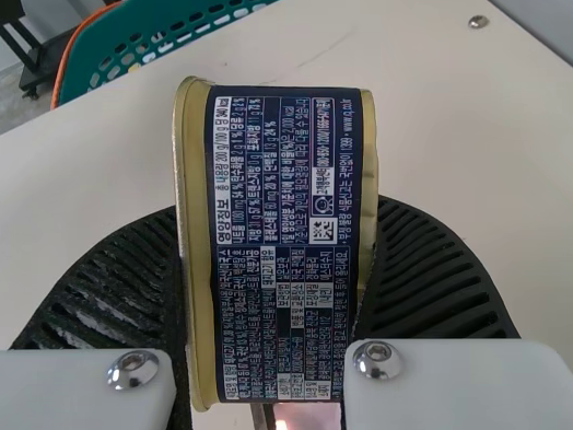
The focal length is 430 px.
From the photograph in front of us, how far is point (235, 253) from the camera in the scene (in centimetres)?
10.1

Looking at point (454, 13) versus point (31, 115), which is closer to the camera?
point (454, 13)

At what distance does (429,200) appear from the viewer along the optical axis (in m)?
0.254

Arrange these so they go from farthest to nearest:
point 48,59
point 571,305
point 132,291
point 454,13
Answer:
1. point 48,59
2. point 454,13
3. point 571,305
4. point 132,291

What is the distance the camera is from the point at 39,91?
2.302 metres

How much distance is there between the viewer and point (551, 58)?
28.1 cm

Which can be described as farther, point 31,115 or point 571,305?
point 31,115

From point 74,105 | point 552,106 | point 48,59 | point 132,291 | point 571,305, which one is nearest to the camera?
point 132,291

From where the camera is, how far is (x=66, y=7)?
2695 millimetres

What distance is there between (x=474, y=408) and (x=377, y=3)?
1.336 feet

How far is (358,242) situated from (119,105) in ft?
1.412

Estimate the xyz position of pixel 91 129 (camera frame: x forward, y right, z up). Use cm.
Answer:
(45.4, -20.2, 8.9)

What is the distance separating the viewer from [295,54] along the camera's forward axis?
393 mm

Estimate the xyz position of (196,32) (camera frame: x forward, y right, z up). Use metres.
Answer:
(0.721, -0.151, 0.307)

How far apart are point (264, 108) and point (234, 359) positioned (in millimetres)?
61

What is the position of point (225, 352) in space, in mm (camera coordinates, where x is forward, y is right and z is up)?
(107, -15, -34)

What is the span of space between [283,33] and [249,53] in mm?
39

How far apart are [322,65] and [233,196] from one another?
303mm

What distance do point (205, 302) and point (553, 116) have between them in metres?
0.253

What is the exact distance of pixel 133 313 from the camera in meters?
0.081

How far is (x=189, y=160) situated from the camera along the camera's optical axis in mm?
97

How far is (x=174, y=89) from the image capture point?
1.444ft
